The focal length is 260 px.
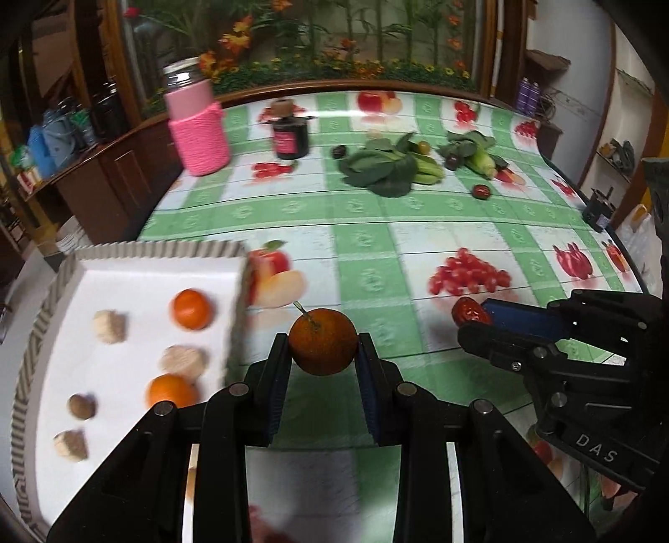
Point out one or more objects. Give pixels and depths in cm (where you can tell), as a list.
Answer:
- small orange (323,348): 10.1 cm
- white tray (134,267): 20.6 cm
- green grape (423,146)
- dark jar (291,140): 33.2 cm
- pink knitted jar (201,130): 29.0 cm
- dark plum (452,161): 32.3 cm

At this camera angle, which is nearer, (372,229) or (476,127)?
(372,229)

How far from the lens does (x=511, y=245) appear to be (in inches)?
9.08

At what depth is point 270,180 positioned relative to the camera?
1.048 feet

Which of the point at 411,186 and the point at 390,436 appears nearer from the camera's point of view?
the point at 390,436

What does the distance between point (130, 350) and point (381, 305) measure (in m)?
0.212

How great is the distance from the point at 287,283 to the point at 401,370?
11.3cm

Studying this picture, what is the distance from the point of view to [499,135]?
1.367 feet

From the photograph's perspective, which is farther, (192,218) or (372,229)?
(192,218)

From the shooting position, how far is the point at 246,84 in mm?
882

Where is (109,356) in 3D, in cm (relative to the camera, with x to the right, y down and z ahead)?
(-18.2, 7.0, 15.6)

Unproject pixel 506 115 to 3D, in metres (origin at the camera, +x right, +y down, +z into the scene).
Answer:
(0.417, -0.360, 0.386)

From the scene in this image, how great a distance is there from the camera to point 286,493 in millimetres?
112

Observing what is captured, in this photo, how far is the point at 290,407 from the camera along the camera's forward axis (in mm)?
150

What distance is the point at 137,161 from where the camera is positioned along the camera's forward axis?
0.963m

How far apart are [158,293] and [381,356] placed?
0.196 metres

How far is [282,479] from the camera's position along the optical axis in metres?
0.118

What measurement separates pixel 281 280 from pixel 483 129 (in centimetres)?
54.4
